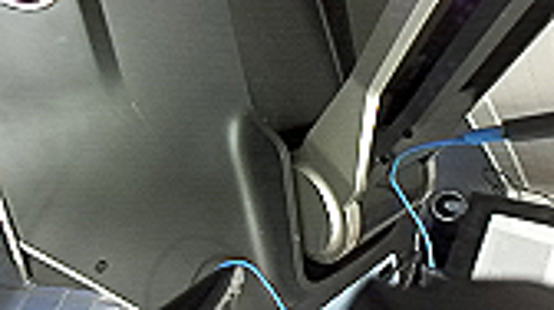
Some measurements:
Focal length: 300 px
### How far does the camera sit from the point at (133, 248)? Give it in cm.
The camera is 26 centimeters from the point at (133, 248).

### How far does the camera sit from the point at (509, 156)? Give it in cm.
The camera is 166 centimeters from the point at (509, 156).

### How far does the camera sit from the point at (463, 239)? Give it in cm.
The camera is 113 centimeters from the point at (463, 239).

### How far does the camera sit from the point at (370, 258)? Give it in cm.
The camera is 45 centimeters from the point at (370, 258).

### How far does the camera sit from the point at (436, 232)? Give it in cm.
The camera is 127 centimeters from the point at (436, 232).

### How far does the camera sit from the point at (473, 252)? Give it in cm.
The camera is 110 centimeters from the point at (473, 252).

